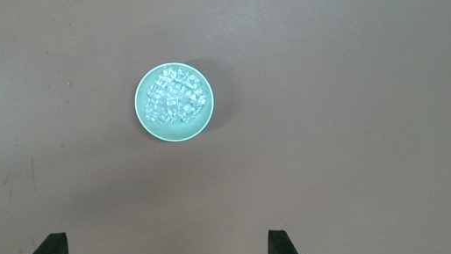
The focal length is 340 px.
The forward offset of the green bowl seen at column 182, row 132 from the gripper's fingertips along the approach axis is 44.0 centimetres.
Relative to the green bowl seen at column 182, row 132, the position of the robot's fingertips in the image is lower.
